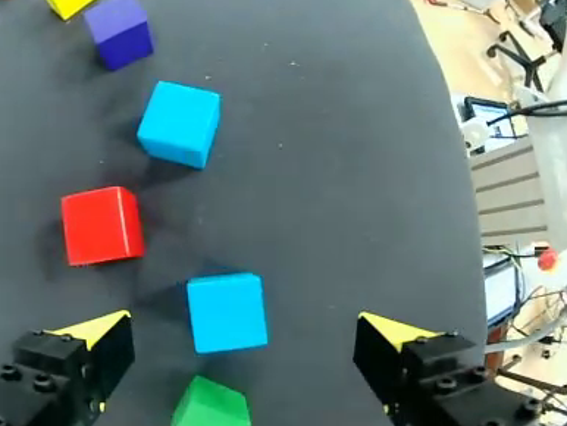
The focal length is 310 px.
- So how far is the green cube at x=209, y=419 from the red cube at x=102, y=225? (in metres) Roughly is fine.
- 0.10 metres
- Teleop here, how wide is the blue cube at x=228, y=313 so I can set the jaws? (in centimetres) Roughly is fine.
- 3 centimetres
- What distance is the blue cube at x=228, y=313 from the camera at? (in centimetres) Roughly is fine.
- 12 centimetres
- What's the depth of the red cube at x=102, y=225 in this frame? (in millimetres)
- 121 millimetres
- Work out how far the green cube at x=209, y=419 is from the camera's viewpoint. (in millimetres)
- 113 millimetres
